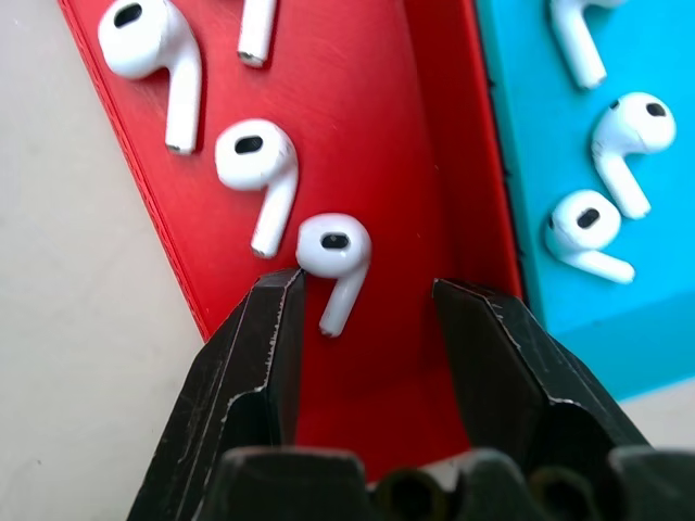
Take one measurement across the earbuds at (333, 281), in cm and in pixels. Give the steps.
Physical size ≈ 3.0 cm
Edges: (333, 214), (333, 337)
Apparent size = 337 − 214 = 123 px
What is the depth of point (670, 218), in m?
0.11
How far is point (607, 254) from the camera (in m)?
0.11
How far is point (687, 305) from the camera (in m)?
0.12
